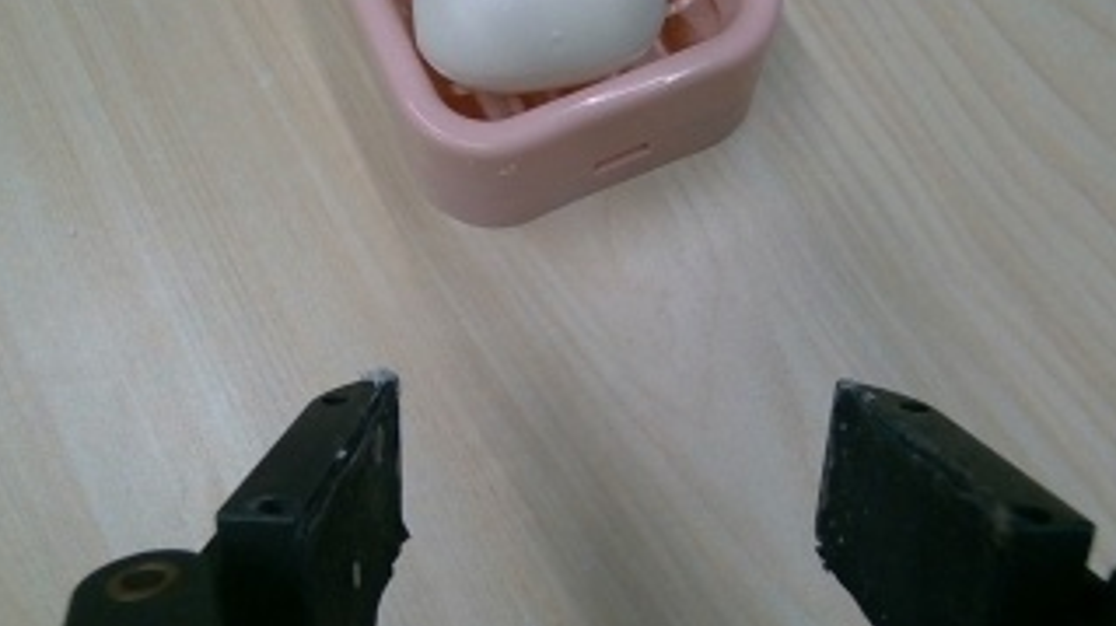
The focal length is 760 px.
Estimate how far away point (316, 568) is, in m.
0.07
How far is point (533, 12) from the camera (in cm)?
14.6
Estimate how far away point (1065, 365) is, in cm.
17.5
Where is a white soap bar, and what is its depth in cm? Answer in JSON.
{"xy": [537, 22], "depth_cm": 14.6}
